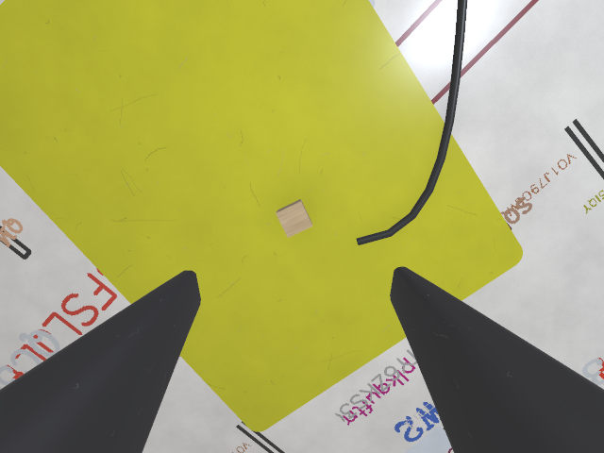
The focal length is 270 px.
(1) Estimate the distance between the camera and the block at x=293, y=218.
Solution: I'd estimate 20.4 cm.
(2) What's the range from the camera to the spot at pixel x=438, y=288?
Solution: It's roughly 7.4 cm from the lens.
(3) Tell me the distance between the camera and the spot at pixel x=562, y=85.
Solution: It's about 20.9 cm away.
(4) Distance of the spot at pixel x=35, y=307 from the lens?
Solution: That's 23.8 cm.
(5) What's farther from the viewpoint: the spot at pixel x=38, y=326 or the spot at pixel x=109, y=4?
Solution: The spot at pixel x=38, y=326 is further away.
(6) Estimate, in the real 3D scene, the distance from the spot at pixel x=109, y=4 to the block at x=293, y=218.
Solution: About 20.8 cm apart.
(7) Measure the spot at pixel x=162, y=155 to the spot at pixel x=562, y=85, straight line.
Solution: Somewhere around 32.2 cm.
